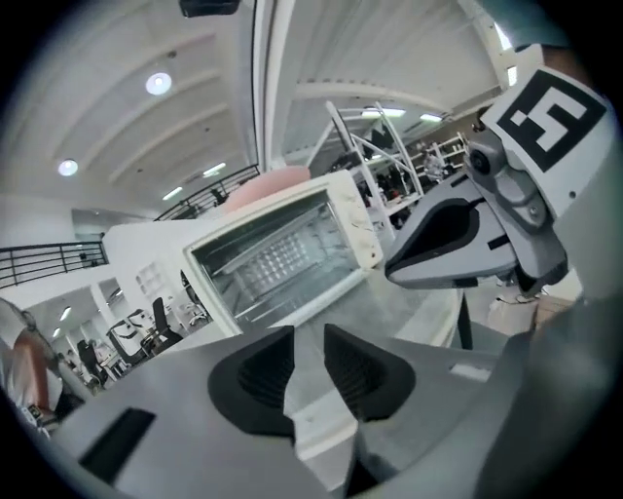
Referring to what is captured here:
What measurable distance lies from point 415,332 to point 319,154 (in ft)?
6.030

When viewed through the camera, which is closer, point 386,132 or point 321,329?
point 321,329

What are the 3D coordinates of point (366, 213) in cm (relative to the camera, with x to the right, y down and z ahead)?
(13.9, -9.2, 34.9)

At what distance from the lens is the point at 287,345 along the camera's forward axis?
9.4 centimetres

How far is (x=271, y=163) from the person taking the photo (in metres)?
2.862

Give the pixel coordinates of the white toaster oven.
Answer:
(282, 253)

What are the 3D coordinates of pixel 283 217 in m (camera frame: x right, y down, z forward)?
(-0.060, -0.073, 0.320)

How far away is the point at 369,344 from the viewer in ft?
0.228

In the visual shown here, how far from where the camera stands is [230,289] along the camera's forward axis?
331mm

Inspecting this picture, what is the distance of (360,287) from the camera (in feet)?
1.132

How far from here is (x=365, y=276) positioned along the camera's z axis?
0.363 meters

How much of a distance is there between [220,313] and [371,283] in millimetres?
330

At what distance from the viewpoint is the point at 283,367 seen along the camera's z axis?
0.089 m

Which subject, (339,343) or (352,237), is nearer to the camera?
(339,343)

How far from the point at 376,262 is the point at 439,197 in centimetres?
29.2

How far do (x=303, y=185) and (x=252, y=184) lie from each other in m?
0.102

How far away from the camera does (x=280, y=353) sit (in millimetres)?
86

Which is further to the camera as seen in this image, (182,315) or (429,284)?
(182,315)
